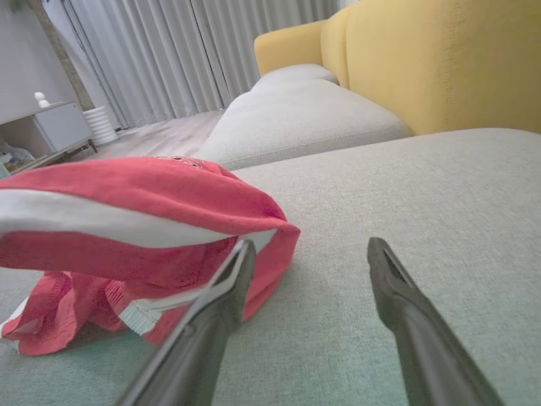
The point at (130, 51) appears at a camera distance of 358.9 cm.
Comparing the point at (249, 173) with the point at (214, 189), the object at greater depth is the point at (249, 173).
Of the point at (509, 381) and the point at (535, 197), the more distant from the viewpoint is the point at (535, 197).
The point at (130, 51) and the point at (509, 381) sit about 431.7 cm from each other.
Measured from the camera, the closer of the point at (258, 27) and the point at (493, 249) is the point at (493, 249).
